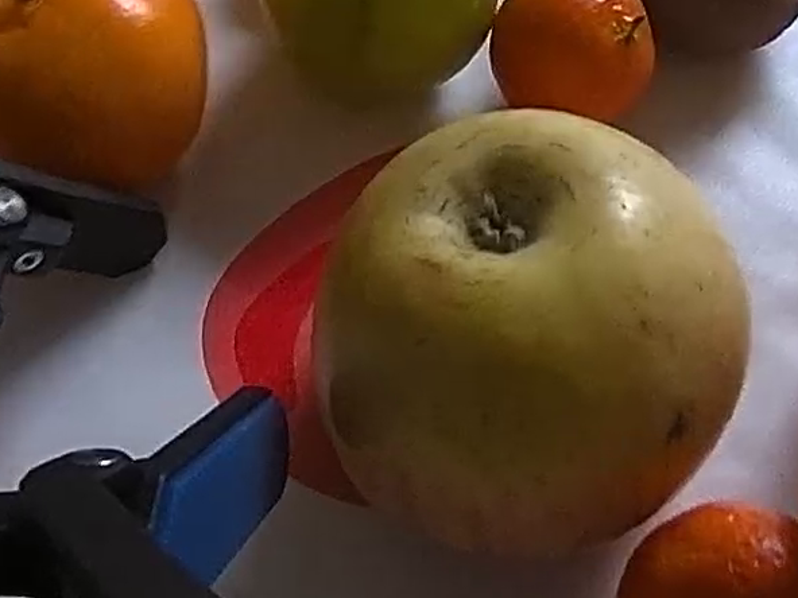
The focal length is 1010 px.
[request] Would a gripper entering from the right border of the photo reach the yellow-green apple at pixel <531, 331> sooner than one entering from the left border?
[reply] yes
[request] Which side of the yellow-green apple at pixel <531, 331> needs a block so the orange at pixel <66, 63> can't slide sideways into it, right or left, from the camera's view?
[reply] left
